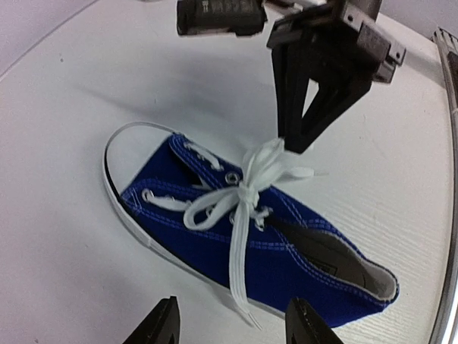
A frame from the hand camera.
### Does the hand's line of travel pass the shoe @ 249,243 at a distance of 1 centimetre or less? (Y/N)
N.

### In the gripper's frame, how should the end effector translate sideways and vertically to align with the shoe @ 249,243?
Right by 0.9 centimetres, down by 2.6 centimetres.

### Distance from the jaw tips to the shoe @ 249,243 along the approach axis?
Approx. 7.2 centimetres.

